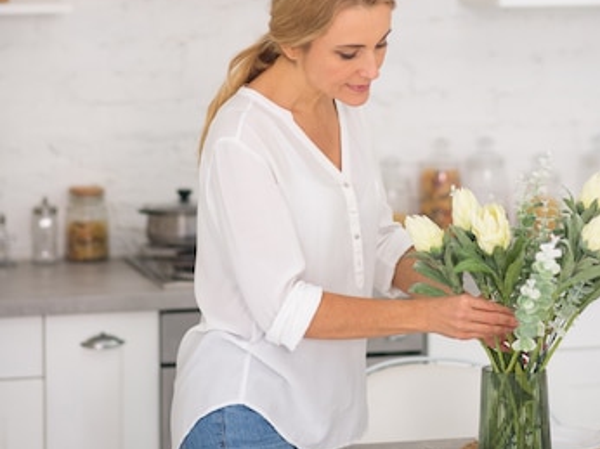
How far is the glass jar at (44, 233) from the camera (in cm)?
460.2
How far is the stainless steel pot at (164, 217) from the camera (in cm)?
446.5
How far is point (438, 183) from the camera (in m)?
4.832
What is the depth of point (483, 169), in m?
4.883
